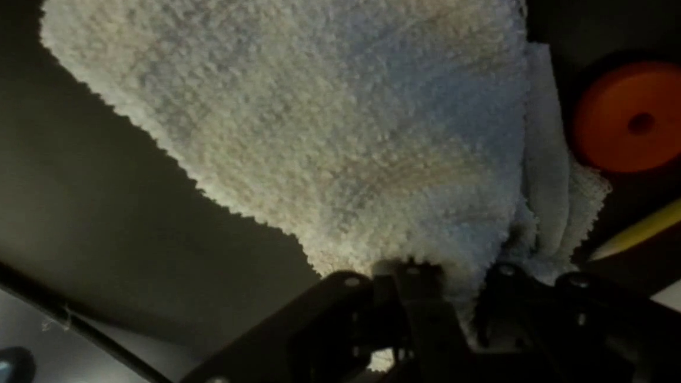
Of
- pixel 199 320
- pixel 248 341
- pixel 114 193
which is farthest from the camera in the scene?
pixel 199 320

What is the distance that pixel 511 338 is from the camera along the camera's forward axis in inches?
4.22

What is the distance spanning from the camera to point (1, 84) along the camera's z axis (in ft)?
0.647

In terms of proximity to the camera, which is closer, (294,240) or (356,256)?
(356,256)

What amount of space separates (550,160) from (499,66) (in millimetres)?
41

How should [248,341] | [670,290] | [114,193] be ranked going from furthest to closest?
[114,193]
[670,290]
[248,341]

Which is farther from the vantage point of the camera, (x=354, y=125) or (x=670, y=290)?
(x=670, y=290)

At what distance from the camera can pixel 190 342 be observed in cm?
28.2

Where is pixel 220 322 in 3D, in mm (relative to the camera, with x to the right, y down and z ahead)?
(-72, 79, 264)

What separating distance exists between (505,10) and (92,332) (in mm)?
309

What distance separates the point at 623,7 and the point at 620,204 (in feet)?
0.248

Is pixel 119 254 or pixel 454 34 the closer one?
pixel 454 34

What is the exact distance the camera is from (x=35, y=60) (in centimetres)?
18.7

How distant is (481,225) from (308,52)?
0.243 feet

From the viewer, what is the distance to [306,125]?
13.3cm

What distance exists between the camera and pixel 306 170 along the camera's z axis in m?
0.136

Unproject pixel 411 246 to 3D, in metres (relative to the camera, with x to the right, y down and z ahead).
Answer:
(0.021, 0.016, 0.129)

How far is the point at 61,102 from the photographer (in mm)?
196

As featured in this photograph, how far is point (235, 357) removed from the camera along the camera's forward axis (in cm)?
8.8

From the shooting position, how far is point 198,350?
0.286 metres

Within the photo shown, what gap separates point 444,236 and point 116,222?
18.2 centimetres

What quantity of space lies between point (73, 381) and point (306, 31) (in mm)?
342

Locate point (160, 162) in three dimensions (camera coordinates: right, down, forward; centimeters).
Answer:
(-8.3, -1.4, 20.3)
